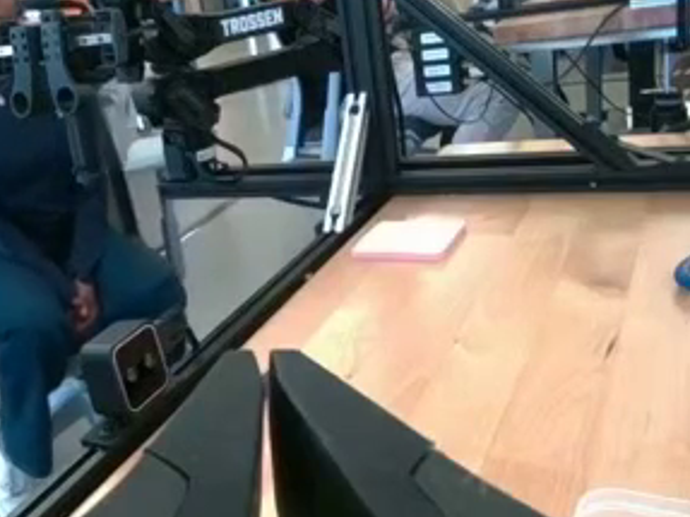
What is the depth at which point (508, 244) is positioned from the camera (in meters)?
0.68

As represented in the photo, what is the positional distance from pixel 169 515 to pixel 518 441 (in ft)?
1.24

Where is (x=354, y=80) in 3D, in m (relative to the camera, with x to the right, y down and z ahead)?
(0.006, -0.178, 0.795)

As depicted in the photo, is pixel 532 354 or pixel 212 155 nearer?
pixel 532 354

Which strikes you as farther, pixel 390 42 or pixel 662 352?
pixel 390 42

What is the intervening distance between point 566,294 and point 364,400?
50.7 cm

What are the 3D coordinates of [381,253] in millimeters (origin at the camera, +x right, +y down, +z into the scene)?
(27, -4, 680)

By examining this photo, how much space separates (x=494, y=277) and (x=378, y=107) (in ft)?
0.87

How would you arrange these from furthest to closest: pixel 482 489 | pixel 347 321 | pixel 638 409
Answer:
1. pixel 347 321
2. pixel 638 409
3. pixel 482 489

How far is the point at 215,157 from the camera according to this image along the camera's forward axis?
0.96m

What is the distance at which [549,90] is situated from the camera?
0.76 metres

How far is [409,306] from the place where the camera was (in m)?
0.58

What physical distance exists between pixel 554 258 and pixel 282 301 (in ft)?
0.69

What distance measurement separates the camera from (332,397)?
3.36 inches

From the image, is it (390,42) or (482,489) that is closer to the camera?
(482,489)

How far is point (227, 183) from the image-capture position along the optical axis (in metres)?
0.91

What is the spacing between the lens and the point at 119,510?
0.06 metres

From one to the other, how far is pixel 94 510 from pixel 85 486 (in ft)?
1.27

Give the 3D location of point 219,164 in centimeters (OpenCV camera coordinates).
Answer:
(-15.6, -11.5, 94.9)

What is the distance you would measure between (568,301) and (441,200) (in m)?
0.26

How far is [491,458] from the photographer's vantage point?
406 mm

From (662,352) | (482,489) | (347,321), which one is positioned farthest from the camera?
(347,321)

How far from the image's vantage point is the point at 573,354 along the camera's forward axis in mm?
496
